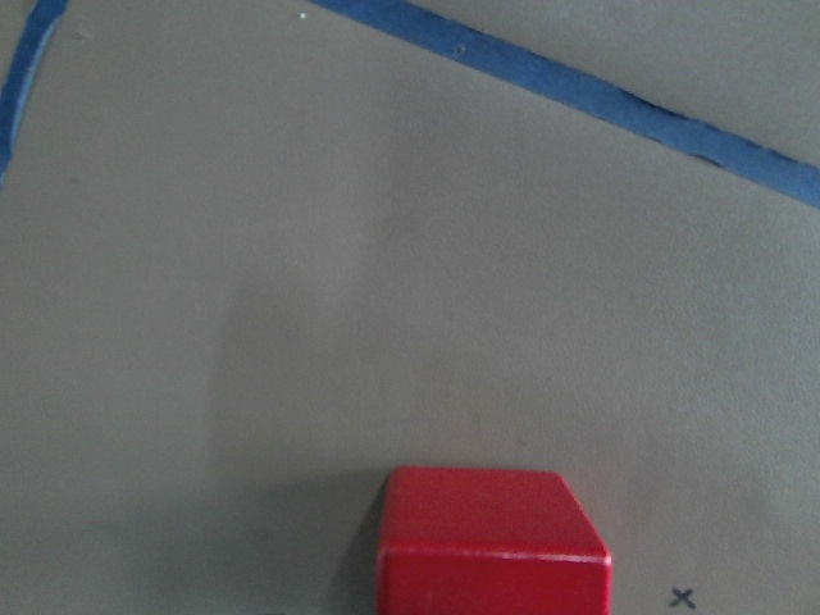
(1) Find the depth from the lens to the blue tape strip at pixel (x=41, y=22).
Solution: The blue tape strip at pixel (x=41, y=22) appears at a camera distance of 0.171 m.
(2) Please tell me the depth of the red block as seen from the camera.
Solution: The picture puts the red block at a depth of 0.128 m.
